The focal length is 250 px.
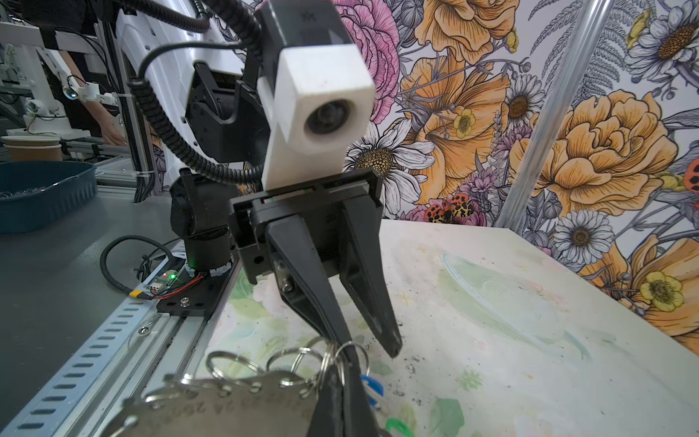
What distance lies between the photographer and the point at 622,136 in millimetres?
561

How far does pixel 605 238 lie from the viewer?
56.6cm

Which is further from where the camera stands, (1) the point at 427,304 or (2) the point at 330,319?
(1) the point at 427,304

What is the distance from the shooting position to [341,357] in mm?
89

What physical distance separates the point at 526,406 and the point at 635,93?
63.7 centimetres

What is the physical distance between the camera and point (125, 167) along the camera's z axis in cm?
78.4

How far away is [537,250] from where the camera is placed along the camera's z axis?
25.87 inches

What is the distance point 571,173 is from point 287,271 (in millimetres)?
787

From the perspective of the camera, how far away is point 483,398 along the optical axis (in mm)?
277

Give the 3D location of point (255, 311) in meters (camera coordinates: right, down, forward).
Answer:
(-0.130, 0.120, 0.340)

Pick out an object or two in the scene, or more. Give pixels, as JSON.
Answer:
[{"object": "blue bin", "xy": [38, 191]}, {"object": "keyring", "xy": [233, 364]}, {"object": "paper cup", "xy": [30, 151]}]

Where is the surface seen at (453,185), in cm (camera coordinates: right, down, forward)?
(30.1, -8.8, 75.6)

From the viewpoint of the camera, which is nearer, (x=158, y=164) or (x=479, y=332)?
(x=479, y=332)

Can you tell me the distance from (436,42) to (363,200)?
0.623m

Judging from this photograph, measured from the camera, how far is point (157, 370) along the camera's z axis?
0.255 metres

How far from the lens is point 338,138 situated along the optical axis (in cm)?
11.9

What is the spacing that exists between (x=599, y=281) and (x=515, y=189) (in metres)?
0.301

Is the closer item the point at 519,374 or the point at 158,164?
the point at 519,374
